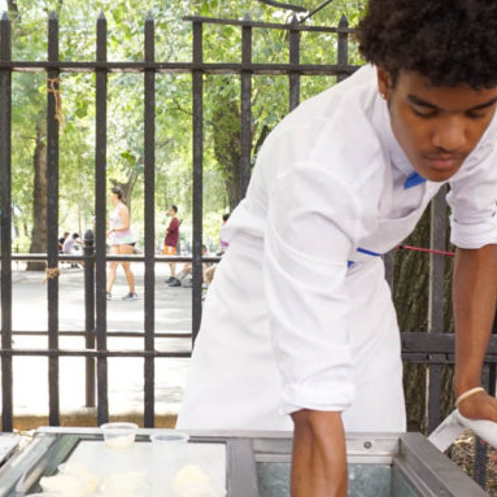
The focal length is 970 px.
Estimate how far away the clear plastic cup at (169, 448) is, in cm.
182.9
